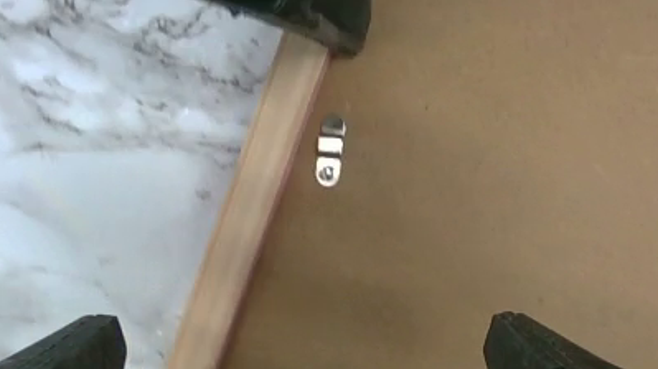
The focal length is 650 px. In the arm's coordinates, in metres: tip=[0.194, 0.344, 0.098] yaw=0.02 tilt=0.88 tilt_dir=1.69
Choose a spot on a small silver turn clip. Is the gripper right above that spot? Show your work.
Small silver turn clip: at (329, 149)
Spot straight below the gripper: (339, 305)
Error right in the picture ~ -0.002 m
Error up in the picture ~ 0.052 m
Picture right, in the arm's axes = (cos(yaw), sin(yaw)) = (cos(0.02), sin(0.02)) = (1.000, 0.020)
Picture up, in the arm's axes = (-sin(yaw), cos(yaw)) = (-0.020, 1.000)
Move = error right * picture right + error up * picture up = -0.002 * (1.000, 0.020) + 0.052 * (-0.020, 1.000) = (-0.003, 0.052) m
New position = tip + move = (0.194, 0.344) + (-0.003, 0.052) = (0.191, 0.396) m
Distance to move = sqrt((-0.003)**2 + 0.052**2) = 0.052 m
Lined up (within 0.02 m)? 0.052 >= 0.02, so no
